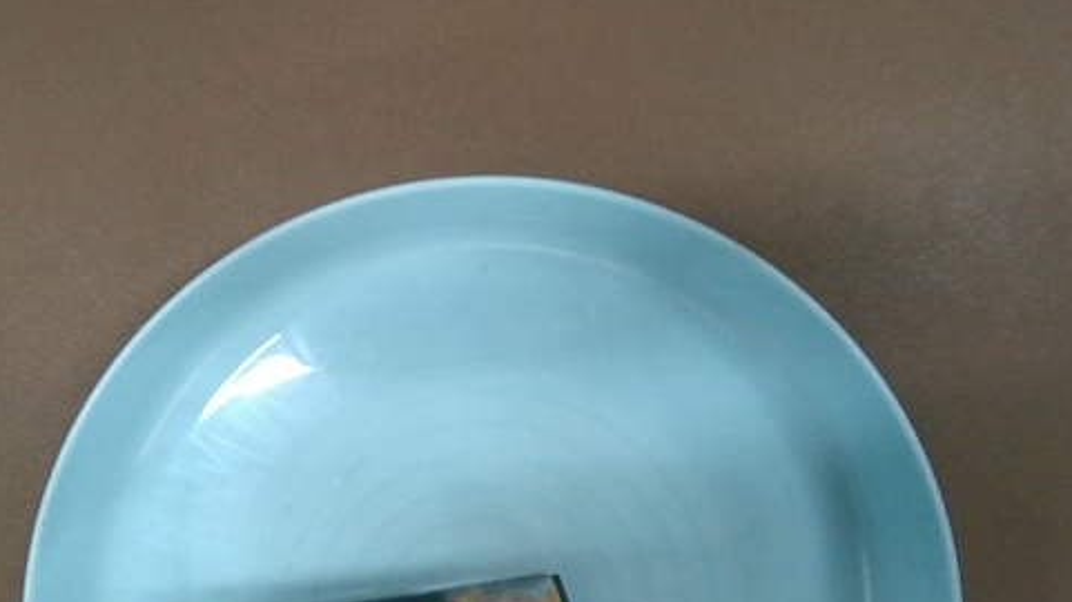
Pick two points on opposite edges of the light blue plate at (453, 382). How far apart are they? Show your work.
Actual size ≈ 18.1 cm
Opposite edges: (32, 548), (952, 548)
Size in the image = 952 - 32 = 920 px
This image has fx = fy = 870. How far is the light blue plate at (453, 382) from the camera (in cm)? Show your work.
Distance = focal length × actual size / size in the image = 870 × 18.1 / 920 = 17.1 cm
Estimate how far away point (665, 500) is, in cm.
18.2
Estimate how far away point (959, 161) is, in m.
0.18
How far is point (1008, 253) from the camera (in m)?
0.18
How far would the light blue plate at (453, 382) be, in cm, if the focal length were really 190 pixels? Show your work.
Distance = focal length × actual size / size in the image = 190 × 18.1 / 920 = 3.7 cm
